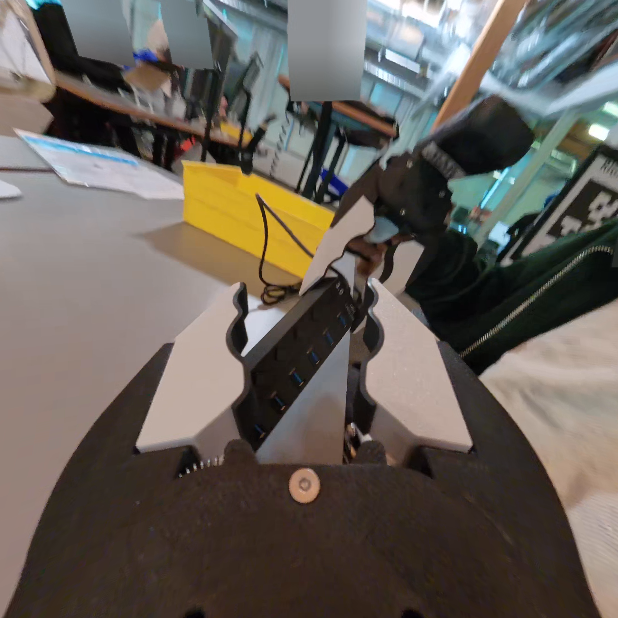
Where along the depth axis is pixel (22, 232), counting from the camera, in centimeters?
Roughly 29.5 centimeters from the viewpoint.
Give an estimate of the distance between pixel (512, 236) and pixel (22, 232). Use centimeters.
Somewhere around 432.1 centimeters.
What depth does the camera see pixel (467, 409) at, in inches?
It's roughly 2.7 inches from the lens.
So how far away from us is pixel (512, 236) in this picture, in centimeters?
333.7 centimeters or so.
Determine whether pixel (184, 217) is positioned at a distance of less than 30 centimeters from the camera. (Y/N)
N
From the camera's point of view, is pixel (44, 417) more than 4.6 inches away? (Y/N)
Y
